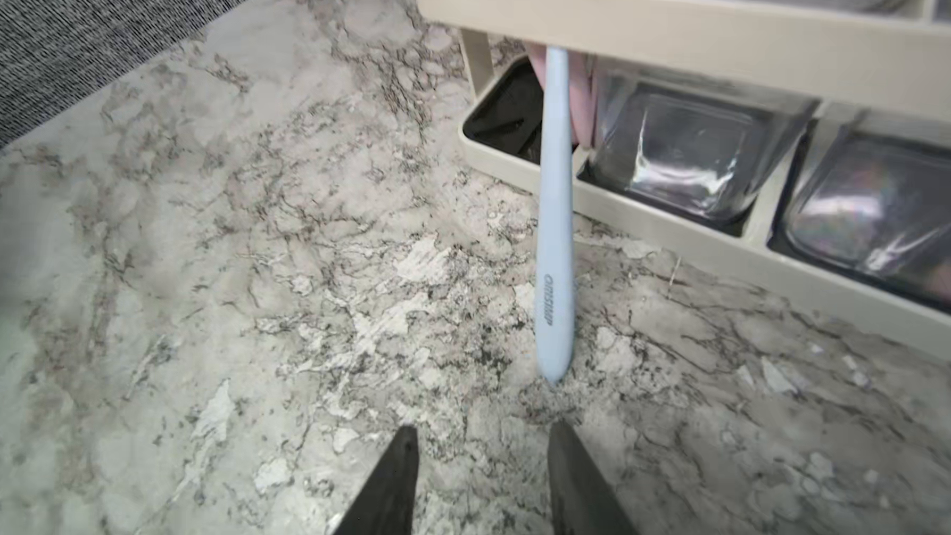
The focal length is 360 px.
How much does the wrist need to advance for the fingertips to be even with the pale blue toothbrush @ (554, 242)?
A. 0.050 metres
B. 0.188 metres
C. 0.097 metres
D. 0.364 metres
A
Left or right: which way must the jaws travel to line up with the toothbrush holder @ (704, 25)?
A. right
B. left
A
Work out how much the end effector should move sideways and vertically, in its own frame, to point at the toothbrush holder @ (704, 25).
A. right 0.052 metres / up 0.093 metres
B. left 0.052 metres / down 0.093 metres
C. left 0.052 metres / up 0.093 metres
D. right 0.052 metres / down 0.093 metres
A
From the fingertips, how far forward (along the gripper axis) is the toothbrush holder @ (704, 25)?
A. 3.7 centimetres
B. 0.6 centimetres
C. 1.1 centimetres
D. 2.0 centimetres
A
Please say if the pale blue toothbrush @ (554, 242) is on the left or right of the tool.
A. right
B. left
A
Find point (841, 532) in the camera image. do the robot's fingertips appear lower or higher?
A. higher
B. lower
A
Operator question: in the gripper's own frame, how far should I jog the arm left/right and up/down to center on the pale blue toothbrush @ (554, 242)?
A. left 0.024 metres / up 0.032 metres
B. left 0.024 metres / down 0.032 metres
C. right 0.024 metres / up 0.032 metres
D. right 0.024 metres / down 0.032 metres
C
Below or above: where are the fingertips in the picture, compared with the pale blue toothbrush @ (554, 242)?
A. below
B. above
A
